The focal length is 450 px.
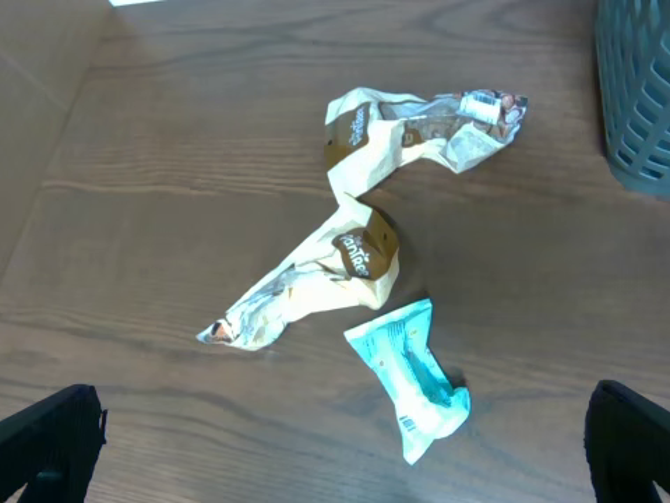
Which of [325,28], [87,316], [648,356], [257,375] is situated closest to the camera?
[648,356]

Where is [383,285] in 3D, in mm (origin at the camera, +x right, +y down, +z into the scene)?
(44, 32, 424)

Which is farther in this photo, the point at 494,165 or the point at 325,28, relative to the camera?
the point at 325,28

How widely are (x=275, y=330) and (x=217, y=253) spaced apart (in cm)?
13.5

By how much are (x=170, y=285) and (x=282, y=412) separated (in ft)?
0.656

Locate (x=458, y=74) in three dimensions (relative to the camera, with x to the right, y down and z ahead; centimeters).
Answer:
(14.4, -20.7, 53.5)

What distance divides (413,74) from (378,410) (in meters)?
0.386

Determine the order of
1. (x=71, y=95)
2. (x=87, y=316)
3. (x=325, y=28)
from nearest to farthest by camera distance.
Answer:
(x=87, y=316) → (x=325, y=28) → (x=71, y=95)

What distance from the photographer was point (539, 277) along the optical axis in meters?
0.434

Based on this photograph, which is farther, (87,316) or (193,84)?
(193,84)

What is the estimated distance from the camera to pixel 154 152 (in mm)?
603

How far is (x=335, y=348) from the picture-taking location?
45.3 cm

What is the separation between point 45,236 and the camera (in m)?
0.594

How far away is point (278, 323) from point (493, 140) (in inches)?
10.65

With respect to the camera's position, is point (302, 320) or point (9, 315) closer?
point (302, 320)

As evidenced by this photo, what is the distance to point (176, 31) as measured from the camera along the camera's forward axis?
0.682m

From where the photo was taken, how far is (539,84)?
0.507 metres

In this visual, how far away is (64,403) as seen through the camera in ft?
0.278

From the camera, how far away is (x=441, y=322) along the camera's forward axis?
43.9cm

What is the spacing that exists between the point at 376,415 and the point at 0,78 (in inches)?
24.71

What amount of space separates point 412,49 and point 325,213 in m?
0.239

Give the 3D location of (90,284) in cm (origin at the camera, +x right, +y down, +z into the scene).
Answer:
(-30.5, 4.1, 54.9)

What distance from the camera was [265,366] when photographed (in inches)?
18.20
